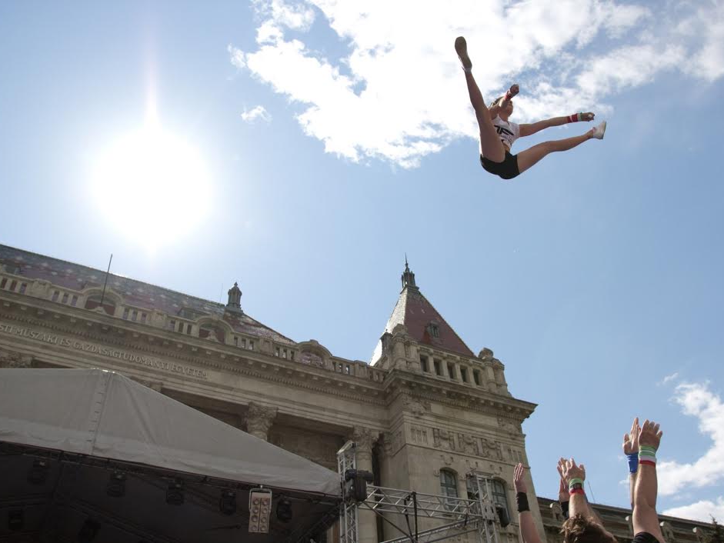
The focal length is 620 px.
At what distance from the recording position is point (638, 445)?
5.18 metres

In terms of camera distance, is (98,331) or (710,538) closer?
(98,331)

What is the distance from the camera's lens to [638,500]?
4748mm

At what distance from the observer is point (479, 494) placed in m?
16.5

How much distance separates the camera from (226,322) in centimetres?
2598

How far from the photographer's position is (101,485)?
12.7m

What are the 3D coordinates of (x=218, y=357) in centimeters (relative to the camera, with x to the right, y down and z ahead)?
(-550, 331, 2397)

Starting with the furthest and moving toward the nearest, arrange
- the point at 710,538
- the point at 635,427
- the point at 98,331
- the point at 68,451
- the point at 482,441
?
the point at 710,538 → the point at 482,441 → the point at 98,331 → the point at 68,451 → the point at 635,427

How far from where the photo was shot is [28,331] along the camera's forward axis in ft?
71.1

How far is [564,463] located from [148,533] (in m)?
10.4

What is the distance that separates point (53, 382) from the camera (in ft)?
36.5

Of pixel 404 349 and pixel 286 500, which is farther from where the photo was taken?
pixel 404 349

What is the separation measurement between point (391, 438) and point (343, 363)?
149 inches

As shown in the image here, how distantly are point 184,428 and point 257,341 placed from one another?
14.1 m

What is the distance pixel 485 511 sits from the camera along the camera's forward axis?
16428 mm

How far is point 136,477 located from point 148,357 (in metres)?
11.4

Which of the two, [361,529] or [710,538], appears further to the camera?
[710,538]

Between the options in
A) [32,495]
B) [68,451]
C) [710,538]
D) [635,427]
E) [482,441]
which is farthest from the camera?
[710,538]

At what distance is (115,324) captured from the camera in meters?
22.6

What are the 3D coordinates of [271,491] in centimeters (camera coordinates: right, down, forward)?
(-172, 422, 1191)

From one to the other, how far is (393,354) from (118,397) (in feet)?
58.3

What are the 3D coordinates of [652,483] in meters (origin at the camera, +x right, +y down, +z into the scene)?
(2.26, 1.66, 4.80)

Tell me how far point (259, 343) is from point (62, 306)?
7462 mm
